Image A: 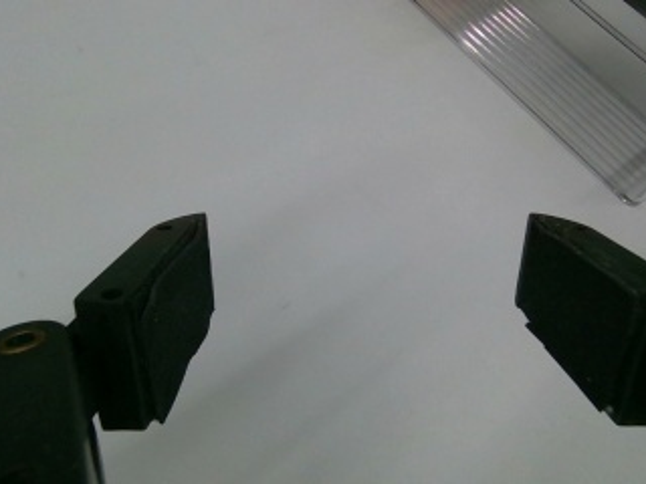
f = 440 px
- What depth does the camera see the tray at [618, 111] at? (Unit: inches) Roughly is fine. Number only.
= 13
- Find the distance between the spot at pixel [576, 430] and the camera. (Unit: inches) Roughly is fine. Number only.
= 8
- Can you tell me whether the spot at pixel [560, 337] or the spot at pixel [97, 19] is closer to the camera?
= spot at pixel [560, 337]
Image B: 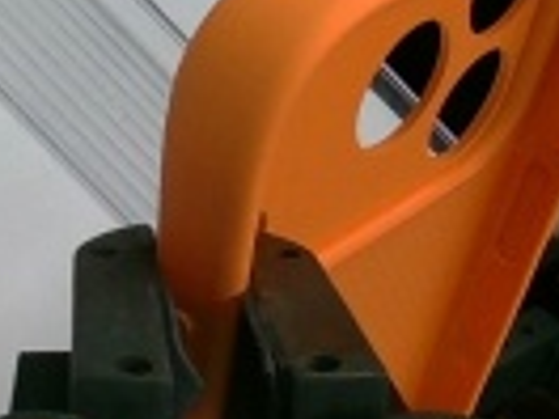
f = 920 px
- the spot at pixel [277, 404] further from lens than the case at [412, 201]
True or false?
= false
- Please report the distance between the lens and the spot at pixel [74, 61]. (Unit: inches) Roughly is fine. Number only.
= 15
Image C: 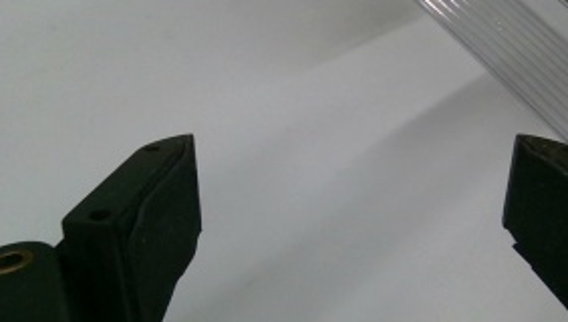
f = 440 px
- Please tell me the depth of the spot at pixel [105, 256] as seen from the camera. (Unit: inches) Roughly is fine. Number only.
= 3
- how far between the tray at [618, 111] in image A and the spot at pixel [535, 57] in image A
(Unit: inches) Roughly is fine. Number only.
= 3
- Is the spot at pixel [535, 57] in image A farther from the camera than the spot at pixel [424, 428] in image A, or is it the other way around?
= spot at pixel [535, 57] in image A
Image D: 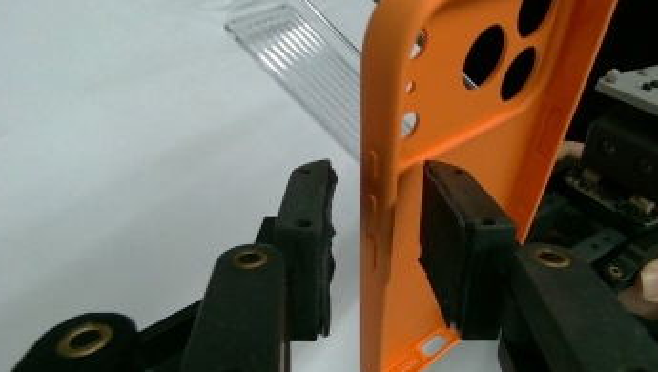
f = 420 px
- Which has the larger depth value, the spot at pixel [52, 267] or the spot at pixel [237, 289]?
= spot at pixel [52, 267]
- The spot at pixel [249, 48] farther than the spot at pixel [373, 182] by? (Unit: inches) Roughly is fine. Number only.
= 9
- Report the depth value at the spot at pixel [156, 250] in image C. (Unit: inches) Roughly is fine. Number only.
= 3
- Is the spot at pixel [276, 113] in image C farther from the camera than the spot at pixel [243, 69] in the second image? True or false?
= true
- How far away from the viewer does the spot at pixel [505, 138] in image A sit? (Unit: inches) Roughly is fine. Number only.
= 11
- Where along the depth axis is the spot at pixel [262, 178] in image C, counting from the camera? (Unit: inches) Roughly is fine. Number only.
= 9
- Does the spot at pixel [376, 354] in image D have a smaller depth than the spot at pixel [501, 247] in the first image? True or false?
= true
